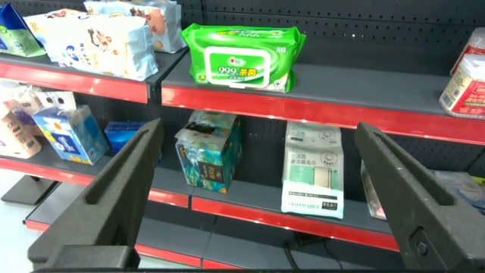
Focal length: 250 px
The longest side of the green wipes pack is approximately 18.1 centimeters.
To grasp the green wipes pack, the gripper must open about 10.5 centimeters.
From the lens, the green wipes pack is about 41.6 centimeters away.
